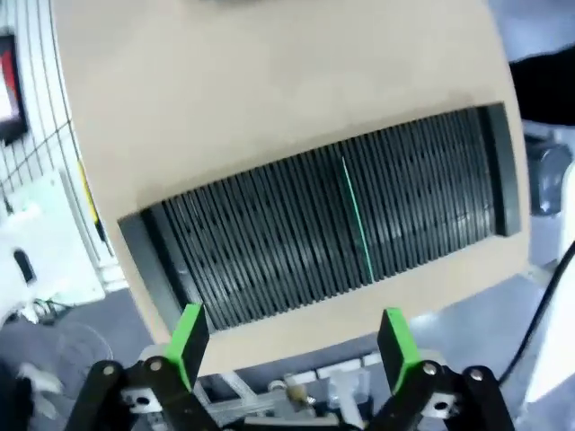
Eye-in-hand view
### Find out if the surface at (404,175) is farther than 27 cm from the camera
yep

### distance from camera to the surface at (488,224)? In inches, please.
15.0 in

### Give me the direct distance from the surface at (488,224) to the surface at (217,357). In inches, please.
16.6 in

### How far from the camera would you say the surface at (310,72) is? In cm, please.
34.1 cm

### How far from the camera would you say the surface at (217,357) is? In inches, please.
16.5 in

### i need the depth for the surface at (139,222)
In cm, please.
31.9 cm

